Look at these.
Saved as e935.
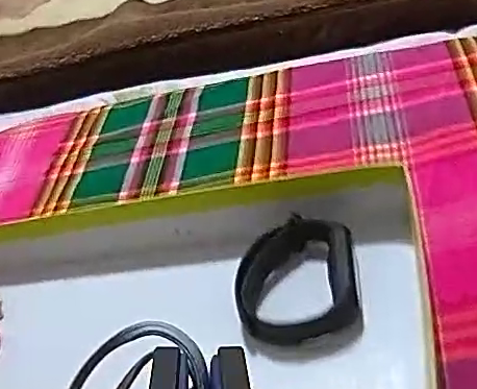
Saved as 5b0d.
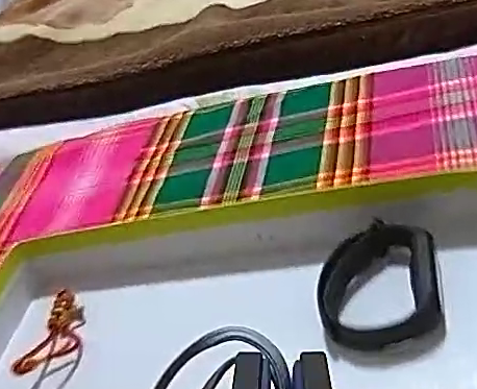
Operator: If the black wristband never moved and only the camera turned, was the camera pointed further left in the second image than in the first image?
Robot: yes
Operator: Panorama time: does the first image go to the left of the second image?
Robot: no
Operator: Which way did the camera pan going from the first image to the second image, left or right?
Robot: left
